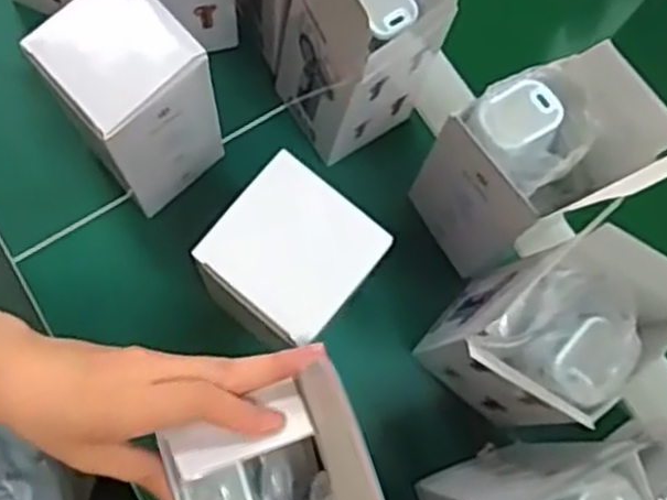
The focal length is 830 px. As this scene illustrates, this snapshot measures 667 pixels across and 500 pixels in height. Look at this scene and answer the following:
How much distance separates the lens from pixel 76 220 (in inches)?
21.96

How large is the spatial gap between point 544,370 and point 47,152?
0.369 m

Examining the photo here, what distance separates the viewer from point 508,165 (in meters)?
0.423

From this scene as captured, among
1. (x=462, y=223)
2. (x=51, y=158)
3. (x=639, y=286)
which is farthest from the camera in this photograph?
(x=51, y=158)

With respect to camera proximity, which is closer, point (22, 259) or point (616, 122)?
point (616, 122)

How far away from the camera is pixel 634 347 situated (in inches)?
16.22

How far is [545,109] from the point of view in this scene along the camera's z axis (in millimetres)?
424

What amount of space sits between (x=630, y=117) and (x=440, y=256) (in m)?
0.181

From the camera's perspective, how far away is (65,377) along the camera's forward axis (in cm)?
37.3

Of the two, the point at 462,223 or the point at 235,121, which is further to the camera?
the point at 235,121

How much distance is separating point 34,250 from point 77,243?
0.029 meters

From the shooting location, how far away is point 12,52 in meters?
0.587

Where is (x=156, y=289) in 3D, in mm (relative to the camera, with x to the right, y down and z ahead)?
(-127, 28, 587)

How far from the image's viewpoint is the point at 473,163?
1.442 ft

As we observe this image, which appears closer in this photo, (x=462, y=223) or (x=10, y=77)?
(x=462, y=223)

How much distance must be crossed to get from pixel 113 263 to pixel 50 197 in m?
0.063

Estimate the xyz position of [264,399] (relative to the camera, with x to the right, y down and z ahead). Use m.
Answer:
(-0.032, 0.068, 0.384)

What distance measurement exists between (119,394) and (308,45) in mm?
226

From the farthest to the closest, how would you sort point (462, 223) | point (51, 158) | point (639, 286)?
point (51, 158) → point (462, 223) → point (639, 286)

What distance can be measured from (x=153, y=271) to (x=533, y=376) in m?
0.288

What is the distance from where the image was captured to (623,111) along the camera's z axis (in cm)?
42.7

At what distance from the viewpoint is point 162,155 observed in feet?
1.560

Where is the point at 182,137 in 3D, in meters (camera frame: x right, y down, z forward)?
(-0.089, -0.067, 0.479)
